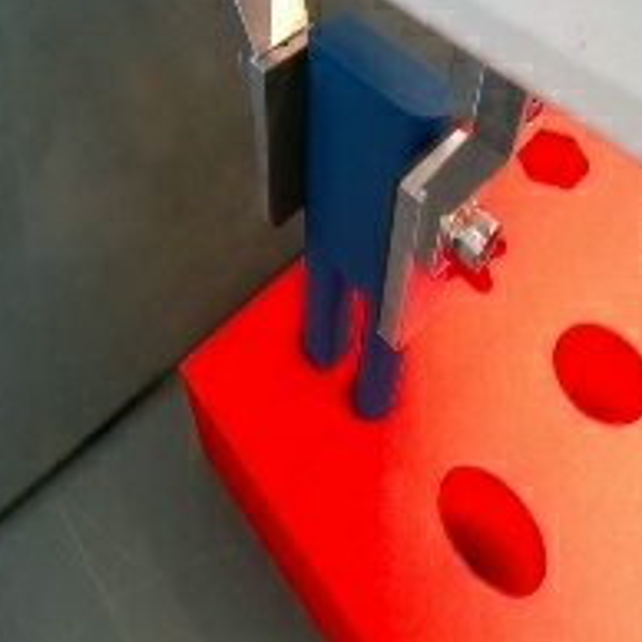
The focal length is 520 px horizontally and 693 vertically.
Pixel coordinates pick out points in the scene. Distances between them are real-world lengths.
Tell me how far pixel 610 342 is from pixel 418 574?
0.362 feet

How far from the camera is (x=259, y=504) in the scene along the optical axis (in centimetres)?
18.2

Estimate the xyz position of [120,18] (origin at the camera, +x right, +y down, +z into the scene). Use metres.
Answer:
(-0.088, -0.100, 0.231)

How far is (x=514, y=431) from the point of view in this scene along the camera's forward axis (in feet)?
0.593

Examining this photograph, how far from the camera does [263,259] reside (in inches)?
10.59

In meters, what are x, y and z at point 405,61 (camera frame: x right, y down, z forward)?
(0.020, -0.046, 0.126)

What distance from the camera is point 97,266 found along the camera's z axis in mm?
227

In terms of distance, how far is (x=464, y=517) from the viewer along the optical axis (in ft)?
0.619

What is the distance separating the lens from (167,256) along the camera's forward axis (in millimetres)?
243

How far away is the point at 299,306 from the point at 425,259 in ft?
0.325

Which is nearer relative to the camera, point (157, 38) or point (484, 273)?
point (484, 273)

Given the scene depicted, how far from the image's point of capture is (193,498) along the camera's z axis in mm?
219

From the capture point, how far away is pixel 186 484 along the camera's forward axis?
0.222 metres

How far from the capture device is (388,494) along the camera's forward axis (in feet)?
0.553

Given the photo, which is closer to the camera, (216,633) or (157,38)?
(216,633)

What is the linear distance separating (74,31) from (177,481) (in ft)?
0.494

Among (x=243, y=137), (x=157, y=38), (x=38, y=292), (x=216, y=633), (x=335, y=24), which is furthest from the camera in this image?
(x=243, y=137)

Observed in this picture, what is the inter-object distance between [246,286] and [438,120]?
164mm

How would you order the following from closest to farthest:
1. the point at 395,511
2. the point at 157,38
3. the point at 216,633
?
1. the point at 395,511
2. the point at 216,633
3. the point at 157,38

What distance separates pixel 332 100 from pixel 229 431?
92 mm

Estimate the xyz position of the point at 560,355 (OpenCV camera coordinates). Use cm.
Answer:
(9.6, 1.1, 20.9)

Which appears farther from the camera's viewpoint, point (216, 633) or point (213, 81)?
point (213, 81)

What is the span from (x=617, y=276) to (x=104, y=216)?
22.0 centimetres
